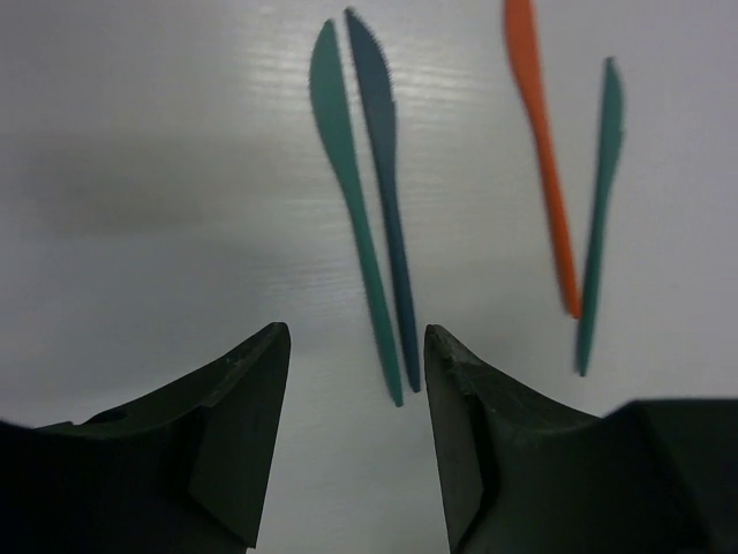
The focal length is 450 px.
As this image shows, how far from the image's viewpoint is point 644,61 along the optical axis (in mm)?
215

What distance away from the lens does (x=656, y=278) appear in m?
0.278

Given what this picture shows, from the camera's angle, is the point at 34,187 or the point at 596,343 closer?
the point at 34,187

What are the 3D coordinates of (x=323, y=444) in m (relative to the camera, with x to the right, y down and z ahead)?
(-0.025, 0.092, 0.247)

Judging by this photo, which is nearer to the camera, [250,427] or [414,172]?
[250,427]

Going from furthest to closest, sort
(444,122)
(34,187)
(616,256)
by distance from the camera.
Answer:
(616,256)
(444,122)
(34,187)

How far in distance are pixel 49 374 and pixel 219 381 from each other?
140 millimetres

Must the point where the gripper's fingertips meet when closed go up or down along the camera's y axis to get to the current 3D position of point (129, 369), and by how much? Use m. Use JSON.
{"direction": "down", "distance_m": 0.024}

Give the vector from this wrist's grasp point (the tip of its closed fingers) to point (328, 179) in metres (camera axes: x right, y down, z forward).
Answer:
(-0.011, -0.059, 0.041)

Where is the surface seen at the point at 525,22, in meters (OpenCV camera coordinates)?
(0.068, -0.110, 0.190)

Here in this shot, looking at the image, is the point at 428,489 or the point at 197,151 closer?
the point at 197,151

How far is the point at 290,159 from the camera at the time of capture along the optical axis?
0.600 ft

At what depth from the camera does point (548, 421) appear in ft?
0.220

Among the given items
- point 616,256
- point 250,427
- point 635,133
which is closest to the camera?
point 250,427

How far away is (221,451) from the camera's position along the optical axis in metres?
0.085

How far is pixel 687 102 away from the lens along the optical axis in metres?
0.233

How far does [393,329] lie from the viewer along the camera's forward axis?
0.762 ft

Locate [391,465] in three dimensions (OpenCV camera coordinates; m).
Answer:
(0.014, 0.113, 0.270)

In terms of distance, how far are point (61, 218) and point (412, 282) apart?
150mm

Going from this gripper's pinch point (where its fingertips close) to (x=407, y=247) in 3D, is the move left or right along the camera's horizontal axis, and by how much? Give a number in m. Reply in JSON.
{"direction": "right", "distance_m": 0.025}

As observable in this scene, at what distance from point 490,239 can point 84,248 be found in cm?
18.1

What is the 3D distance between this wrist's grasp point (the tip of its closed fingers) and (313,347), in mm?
77

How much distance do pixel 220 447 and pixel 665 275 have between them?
295mm

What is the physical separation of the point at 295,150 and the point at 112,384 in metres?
0.130

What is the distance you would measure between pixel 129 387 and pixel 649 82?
0.289 meters

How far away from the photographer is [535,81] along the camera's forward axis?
0.202 metres

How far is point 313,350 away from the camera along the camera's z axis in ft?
0.726
